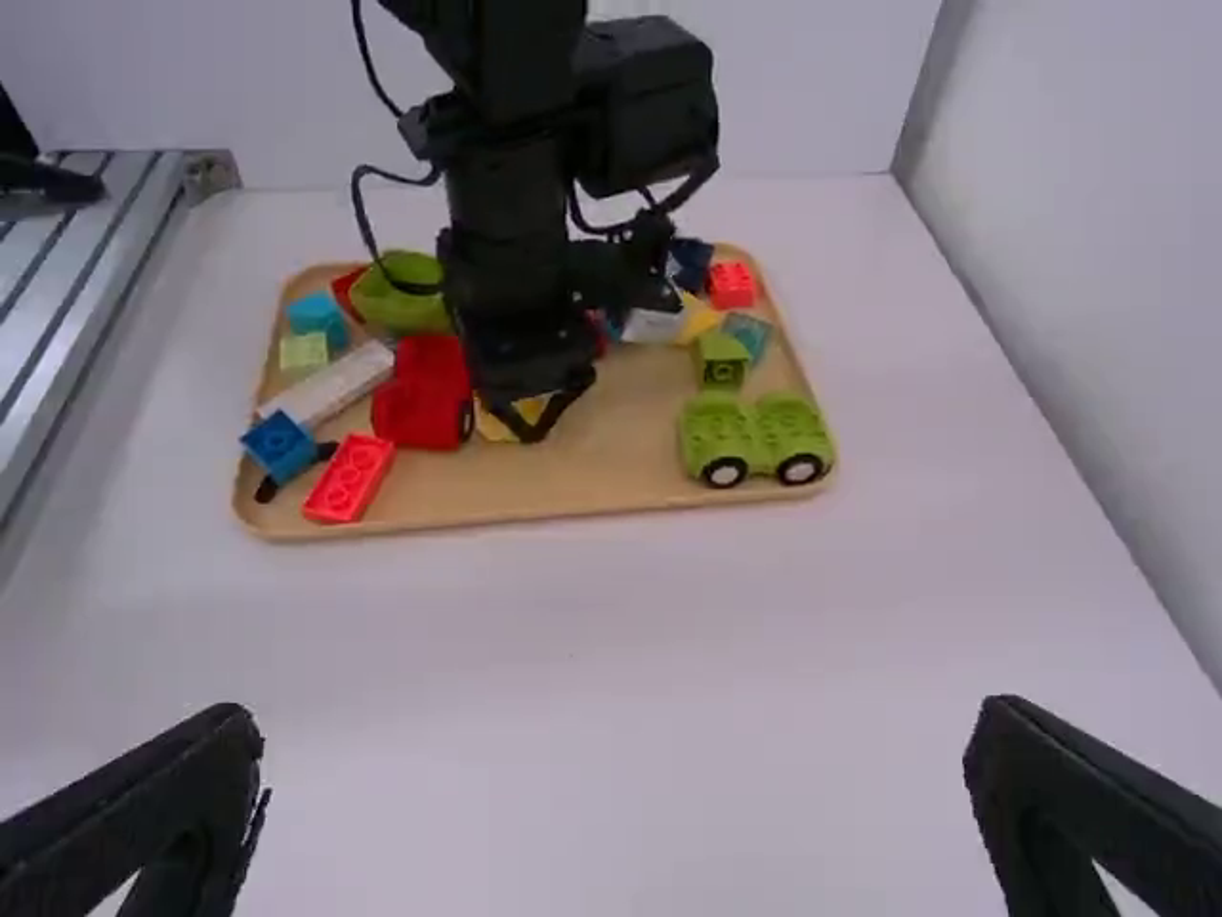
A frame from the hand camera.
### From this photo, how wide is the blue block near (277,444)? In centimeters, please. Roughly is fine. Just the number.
4

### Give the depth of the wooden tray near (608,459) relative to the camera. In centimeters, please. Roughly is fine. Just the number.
49

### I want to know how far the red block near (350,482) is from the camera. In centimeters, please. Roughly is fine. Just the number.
45

